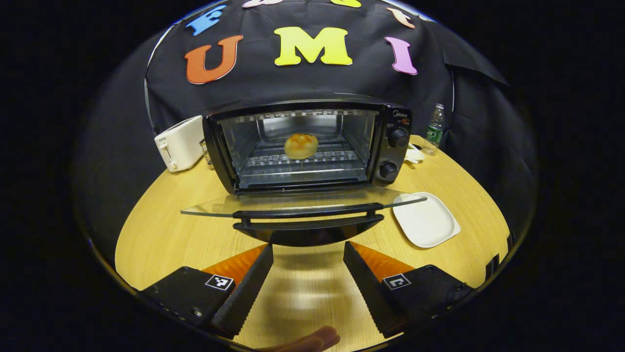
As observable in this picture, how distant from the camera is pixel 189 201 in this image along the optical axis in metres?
0.276

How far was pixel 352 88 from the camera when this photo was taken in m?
0.535

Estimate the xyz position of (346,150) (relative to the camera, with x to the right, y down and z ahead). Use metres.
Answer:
(0.080, -0.072, 0.328)

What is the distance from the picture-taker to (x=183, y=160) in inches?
14.33

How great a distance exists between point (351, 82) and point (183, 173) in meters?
0.737

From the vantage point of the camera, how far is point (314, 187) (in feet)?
0.892

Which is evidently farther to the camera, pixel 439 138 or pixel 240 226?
pixel 439 138

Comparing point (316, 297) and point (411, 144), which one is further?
point (411, 144)

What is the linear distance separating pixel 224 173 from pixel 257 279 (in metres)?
0.215

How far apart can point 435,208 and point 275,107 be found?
0.346 metres

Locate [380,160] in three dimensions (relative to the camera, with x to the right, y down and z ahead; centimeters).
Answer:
(11.5, -3.6, 23.5)

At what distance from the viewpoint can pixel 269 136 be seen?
412mm

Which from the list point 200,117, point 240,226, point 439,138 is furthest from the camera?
point 200,117

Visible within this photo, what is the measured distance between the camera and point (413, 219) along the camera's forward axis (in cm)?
22.1

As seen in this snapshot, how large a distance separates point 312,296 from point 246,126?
0.373 meters

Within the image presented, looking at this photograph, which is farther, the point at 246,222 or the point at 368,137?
the point at 368,137

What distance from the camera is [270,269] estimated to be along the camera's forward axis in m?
0.174

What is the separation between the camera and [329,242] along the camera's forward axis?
11.7 centimetres

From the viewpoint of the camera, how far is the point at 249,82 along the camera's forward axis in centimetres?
48.1

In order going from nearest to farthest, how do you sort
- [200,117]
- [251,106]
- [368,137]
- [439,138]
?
[251,106] → [368,137] → [439,138] → [200,117]

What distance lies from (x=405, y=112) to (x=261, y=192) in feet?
0.941

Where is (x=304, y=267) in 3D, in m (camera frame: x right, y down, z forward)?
(-0.007, 0.132, 0.179)

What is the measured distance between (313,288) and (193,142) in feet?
1.825
